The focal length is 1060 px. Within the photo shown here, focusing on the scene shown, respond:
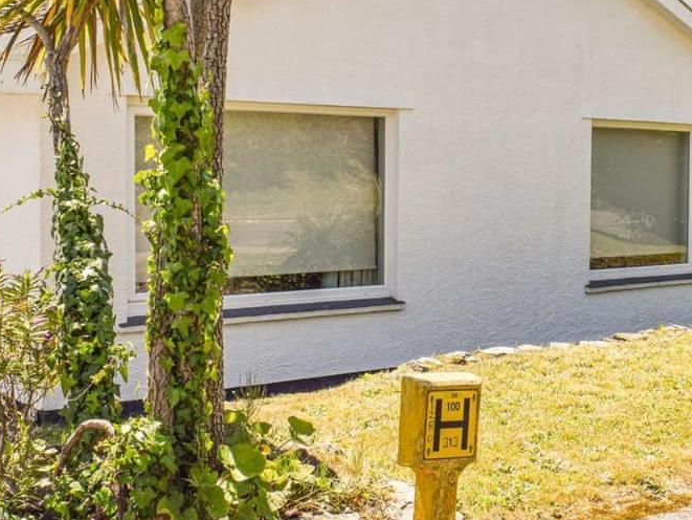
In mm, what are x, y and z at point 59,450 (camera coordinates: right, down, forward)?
(-1423, 942, 5340)

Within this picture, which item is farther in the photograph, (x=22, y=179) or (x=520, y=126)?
(x=520, y=126)

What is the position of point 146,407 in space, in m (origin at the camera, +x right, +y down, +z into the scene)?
(-0.89, 0.66, 4.80)

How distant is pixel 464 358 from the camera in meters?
8.98

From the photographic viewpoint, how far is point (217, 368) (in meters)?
4.83

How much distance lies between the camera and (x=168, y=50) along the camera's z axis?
4.57m

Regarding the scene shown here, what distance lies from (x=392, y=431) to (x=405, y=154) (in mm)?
3618

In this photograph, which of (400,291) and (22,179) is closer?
(22,179)

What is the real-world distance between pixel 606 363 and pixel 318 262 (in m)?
2.70

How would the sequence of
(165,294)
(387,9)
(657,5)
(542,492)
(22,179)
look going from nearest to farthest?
1. (165,294)
2. (542,492)
3. (22,179)
4. (387,9)
5. (657,5)

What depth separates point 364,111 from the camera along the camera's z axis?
31.8 ft

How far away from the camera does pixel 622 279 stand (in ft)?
38.1

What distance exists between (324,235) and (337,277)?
425 millimetres

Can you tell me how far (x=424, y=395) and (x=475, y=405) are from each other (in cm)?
24

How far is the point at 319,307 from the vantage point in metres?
9.48

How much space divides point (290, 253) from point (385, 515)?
4.60 m

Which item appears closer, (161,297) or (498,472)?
(161,297)

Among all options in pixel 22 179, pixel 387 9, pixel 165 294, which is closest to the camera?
pixel 165 294

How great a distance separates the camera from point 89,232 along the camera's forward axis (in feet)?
18.8

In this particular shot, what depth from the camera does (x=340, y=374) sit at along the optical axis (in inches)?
379

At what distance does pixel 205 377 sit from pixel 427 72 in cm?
584

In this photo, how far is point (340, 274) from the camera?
9856 mm

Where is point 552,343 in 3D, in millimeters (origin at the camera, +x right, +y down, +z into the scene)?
(2058, 829, 10608)
